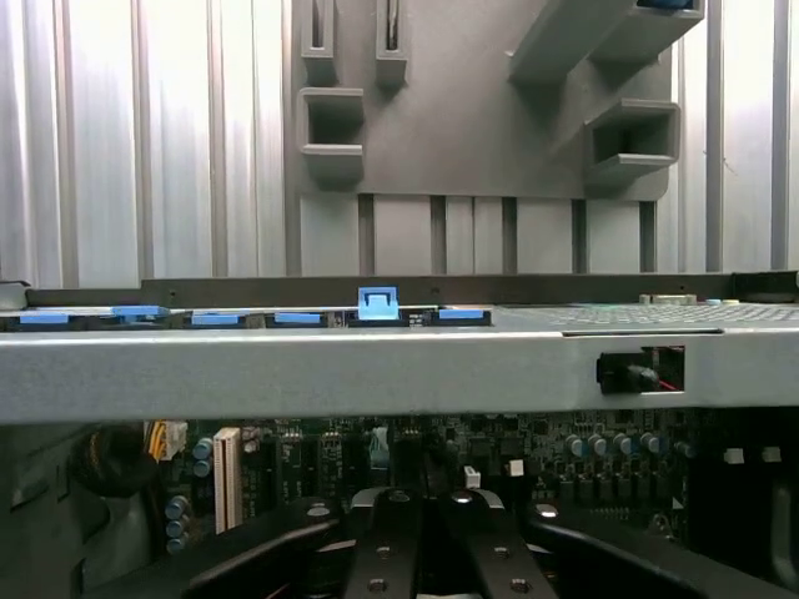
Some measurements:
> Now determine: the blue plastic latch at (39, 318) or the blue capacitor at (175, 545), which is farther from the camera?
blue capacitor
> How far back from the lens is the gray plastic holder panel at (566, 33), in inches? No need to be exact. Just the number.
9
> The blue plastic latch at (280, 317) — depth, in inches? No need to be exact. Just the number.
5
